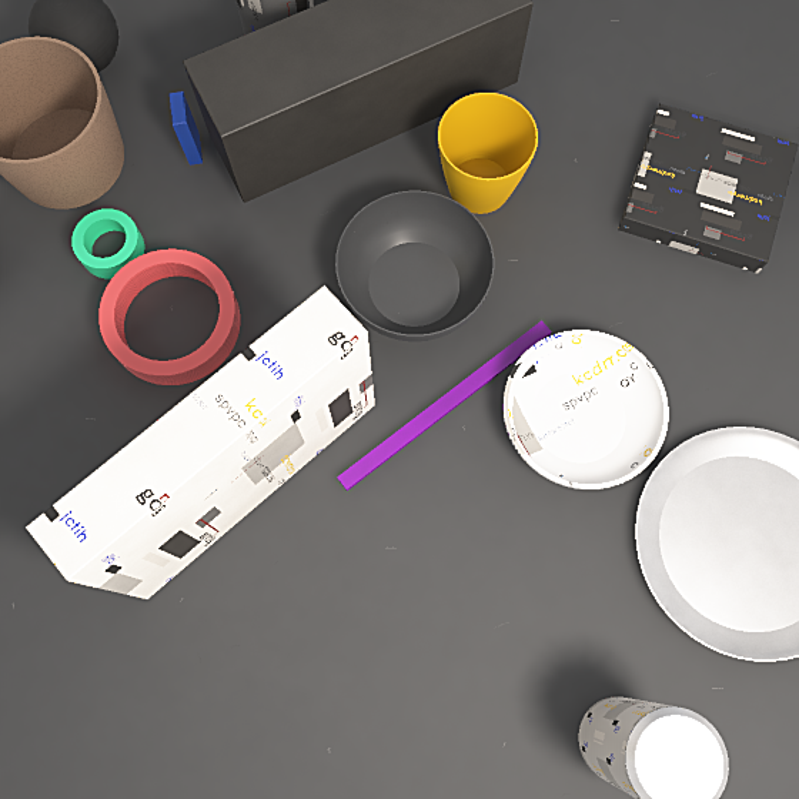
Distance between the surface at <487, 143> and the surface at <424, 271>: 4.4 inches
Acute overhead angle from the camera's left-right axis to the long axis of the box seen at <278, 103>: 27 deg
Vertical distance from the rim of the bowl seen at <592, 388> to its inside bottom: 1.0 inches
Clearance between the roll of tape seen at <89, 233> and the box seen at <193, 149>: 2.6 inches
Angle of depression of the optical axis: 74 deg
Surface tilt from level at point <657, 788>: 1 deg
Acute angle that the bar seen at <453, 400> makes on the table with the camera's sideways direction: 38 deg
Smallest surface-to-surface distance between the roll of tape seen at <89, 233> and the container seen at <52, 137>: 0.7 inches
